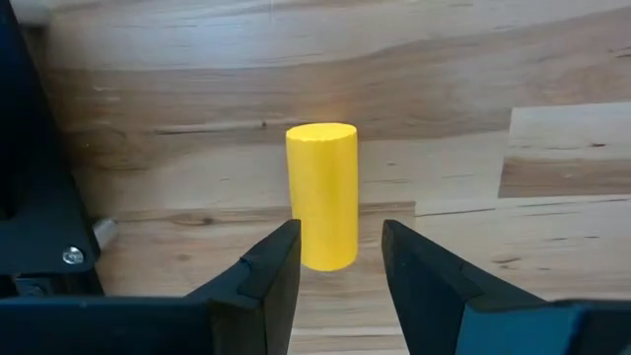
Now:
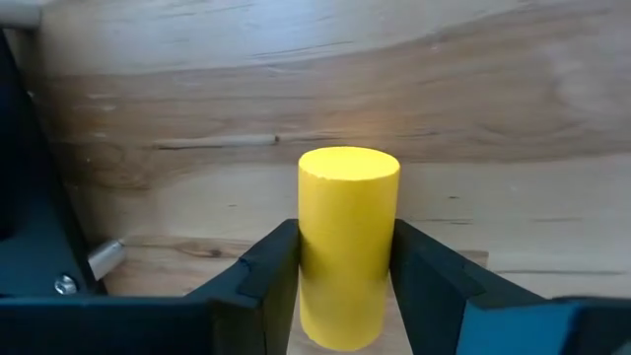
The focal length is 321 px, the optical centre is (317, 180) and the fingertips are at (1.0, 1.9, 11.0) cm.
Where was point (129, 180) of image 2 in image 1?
[129, 162]
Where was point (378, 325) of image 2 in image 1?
[354, 247]
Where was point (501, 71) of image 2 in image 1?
[420, 78]
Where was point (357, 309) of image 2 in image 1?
[338, 235]
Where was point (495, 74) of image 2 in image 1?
[417, 80]
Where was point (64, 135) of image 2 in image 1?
[64, 123]
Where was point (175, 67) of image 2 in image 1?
[180, 67]
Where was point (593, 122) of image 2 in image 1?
[477, 112]
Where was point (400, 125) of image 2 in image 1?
[356, 114]
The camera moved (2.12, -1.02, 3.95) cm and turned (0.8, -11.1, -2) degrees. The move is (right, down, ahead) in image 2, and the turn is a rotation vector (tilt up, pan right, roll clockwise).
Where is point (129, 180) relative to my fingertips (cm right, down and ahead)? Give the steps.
Same point in image 1: (129, 162)
Lens distortion: small
Corrected for the turn = (129, 162) rotated by (-0.8, 11.1, 2) degrees = (206, 163)
Disparity in x = 206 - 129 = 77 px
Pixels from centre = 206 - 317 = -111 px
Depth = (focal length * move right - pixels from centre * move ahead) / disparity = (321 * 2.12 - (-111) * 3.95) / 77 = (680.52 - (-438.45)) / 77 = 1118.97 / 77 = 14.5 cm
Right of the camera = (x - centre x) * depth / focal length = (129 - 317) * 14.5 / 321 = -8.5 cm
Down from the camera = (y - centre y) * depth / focal length = (180 - 180) * 14.5 / 321 = 0.0 cm
From the fingertips = (right, down, depth) - fingertips = (-8.5, 0.0, 14.5) - (1.0, 1.9, 11.0) = (-9.5, -1.9, 3.5) cm
If I closed now, would that point be between the fingertips? no
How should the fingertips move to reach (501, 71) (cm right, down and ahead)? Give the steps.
Same point in image 1: (420, 78)
Lens distortion: small
Corrected for the turn = (420, 78) rotated by (-0.8, 11.1, 2) degrees = (497, 79)
Disparity in y = 79 - 71 = 8 px, too small to triangulate
Estimated depth ~ 9.6 cm
Right of the camera = (x - centre x) * depth / focal length = (501 - 317) * 9.6 / 321 = 5.5 cm
Down from the camera = (y - centre y) * depth / focal length = (71 - 180) * 9.6 / 321 = -3.3 cm
From the fingertips = (right, down, depth) - fingertips = (5.5, -3.3, 9.6) - (1.0, 1.9, 11.0) = (4.5, -5.2, -1.4) cm
If I closed now, would that point be between the fingertips? no
